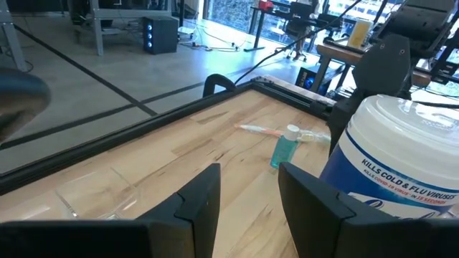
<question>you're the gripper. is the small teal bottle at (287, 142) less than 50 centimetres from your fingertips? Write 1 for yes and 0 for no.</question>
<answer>1</answer>
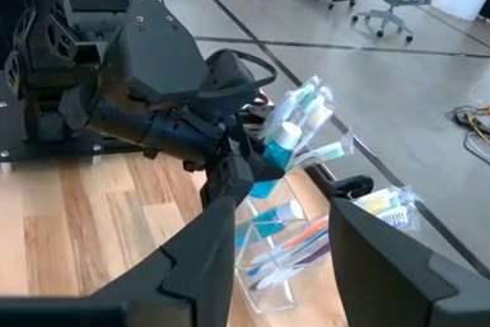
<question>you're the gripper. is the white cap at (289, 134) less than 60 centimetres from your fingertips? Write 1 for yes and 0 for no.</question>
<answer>1</answer>
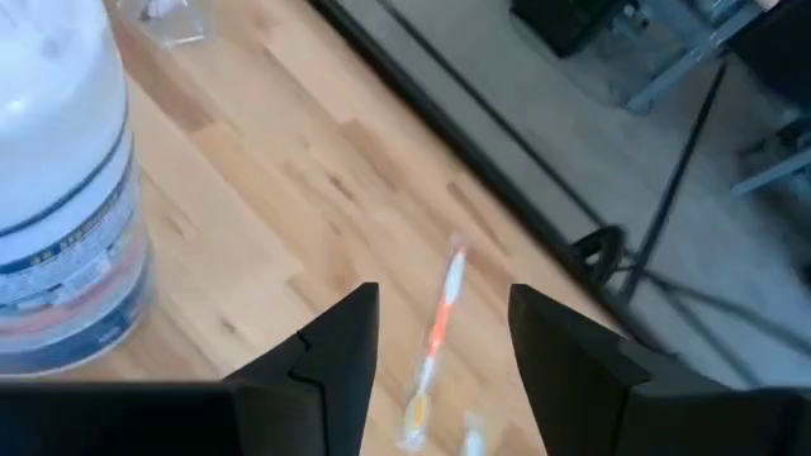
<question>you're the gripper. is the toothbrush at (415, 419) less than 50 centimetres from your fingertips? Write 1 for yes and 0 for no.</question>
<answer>1</answer>
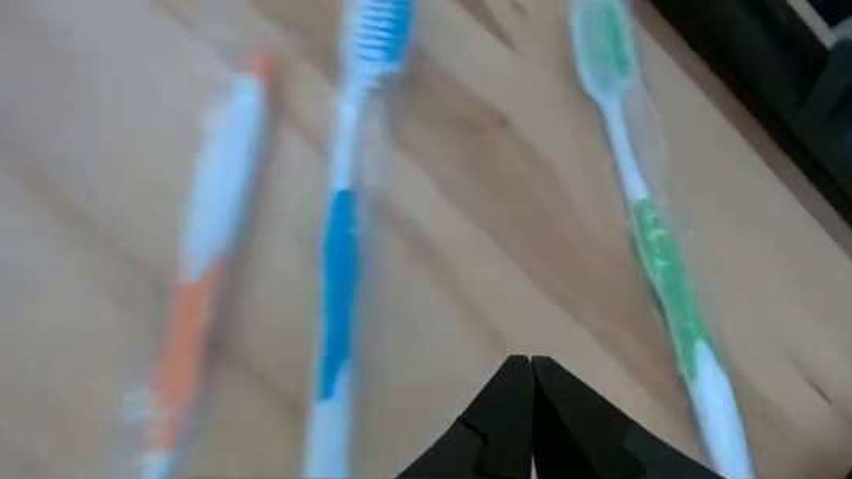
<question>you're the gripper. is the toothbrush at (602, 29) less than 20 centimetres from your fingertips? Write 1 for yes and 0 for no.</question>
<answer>1</answer>
